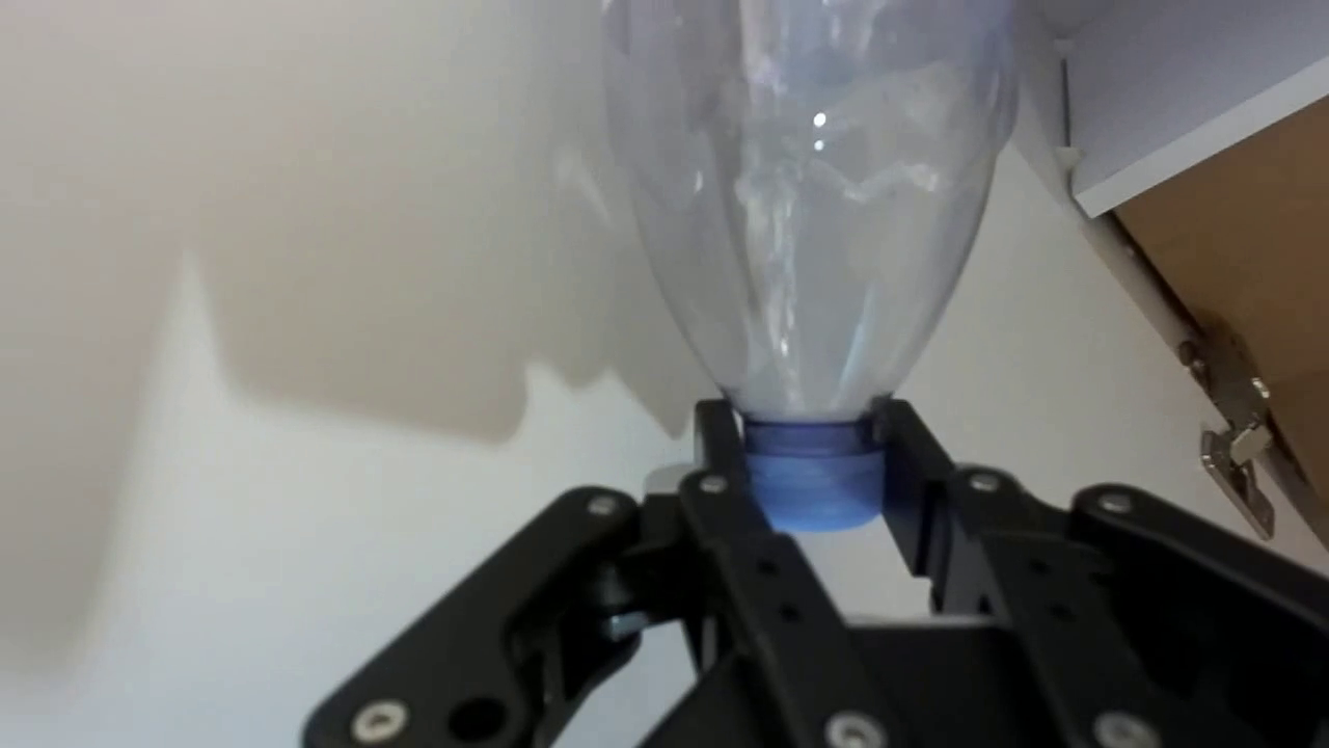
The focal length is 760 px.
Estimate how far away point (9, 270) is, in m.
0.130
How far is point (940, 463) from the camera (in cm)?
13.6
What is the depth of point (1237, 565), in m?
0.104
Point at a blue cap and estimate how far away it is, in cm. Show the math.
Position in the image: (814, 460)
Edges: (813, 531), (814, 423)
Span in the image = sqrt((814 - 813)^2 + (531 - 423)^2) = 108 px
True span: about 2.2 cm
Distance = focal length * true span / span in the image = 760 * 2.2 / 108 = 15.5 cm
